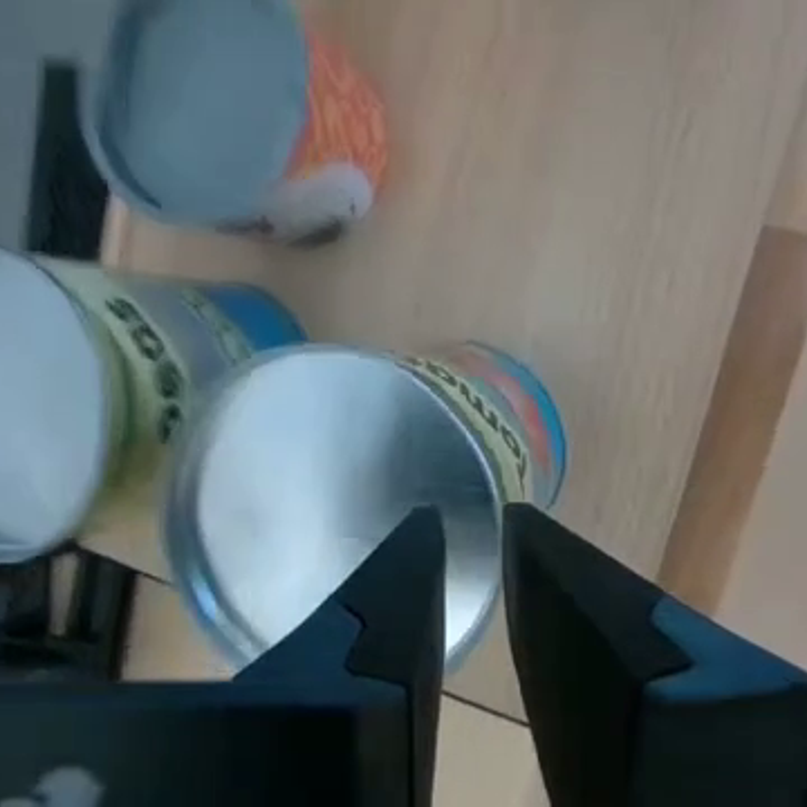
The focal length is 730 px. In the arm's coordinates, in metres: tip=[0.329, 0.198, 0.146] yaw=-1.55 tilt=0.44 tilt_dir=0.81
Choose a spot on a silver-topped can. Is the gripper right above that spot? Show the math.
Silver-topped can: at (328, 512)
Going straight down, the gripper lands at: (526, 486)
Error right in the picture ≈ -0.029 m
Error up in the picture ≈ 0.001 m
Picture right, in the arm's axes = (cos(yaw), sin(yaw)) = (cos(-1.55), sin(-1.55)) = (0.021, -1.000)
Picture up, in the arm's axes = (-sin(yaw), cos(yaw)) = (1.000, 0.021)
Move = error right × picture right + error up × picture up = -0.029 × (0.021, -1.000) + 0.001 × (1.000, 0.021) = (0.000, 0.029) m
Target = tip + move = (0.329, 0.198) + (0.000, 0.029) = (0.329, 0.227) m
Distance to move = √(0.000² + 0.029²) = 0.029 m
Lined up (within 0.02 m)? 0.029 ≥ 0.02, so no
